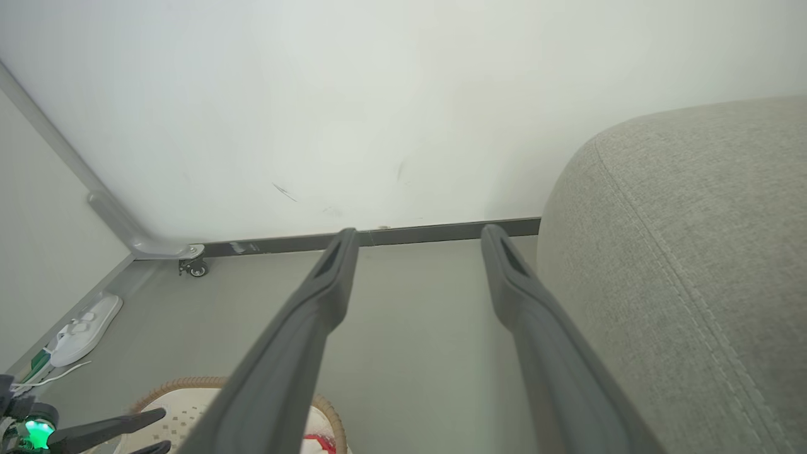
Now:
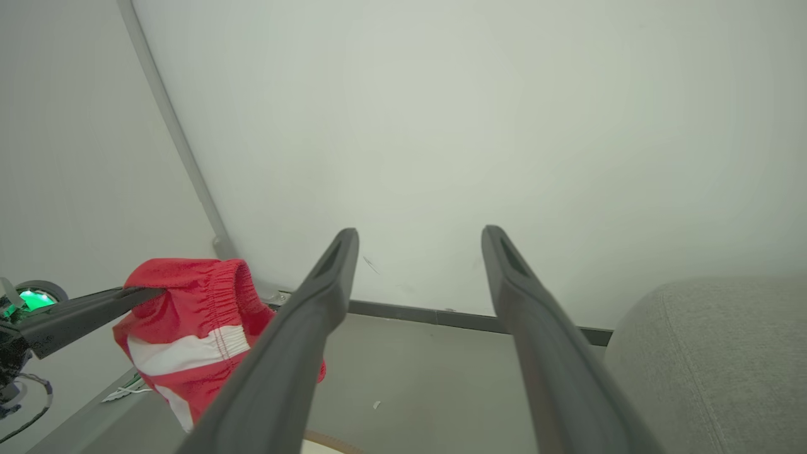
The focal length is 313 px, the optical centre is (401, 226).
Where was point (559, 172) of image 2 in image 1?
[474, 35]
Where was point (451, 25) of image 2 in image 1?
out of view
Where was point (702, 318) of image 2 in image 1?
[640, 150]
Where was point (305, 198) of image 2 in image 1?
[184, 123]
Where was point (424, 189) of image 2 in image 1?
[324, 84]
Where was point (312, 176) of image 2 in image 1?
[183, 90]
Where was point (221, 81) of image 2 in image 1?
out of view
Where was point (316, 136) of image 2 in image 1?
[172, 32]
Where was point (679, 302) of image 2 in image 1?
[613, 142]
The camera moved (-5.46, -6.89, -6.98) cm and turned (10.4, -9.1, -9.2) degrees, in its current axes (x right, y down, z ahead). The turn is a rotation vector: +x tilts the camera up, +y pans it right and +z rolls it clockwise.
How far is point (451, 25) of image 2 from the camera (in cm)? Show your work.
Same point in image 1: out of view, so can't triangulate
Estimated depth: about 45.2 cm
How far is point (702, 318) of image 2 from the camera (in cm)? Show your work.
Same point in image 1: (640, 150)
Lens distortion: too large to triangulate
Estimated depth: about 27.3 cm
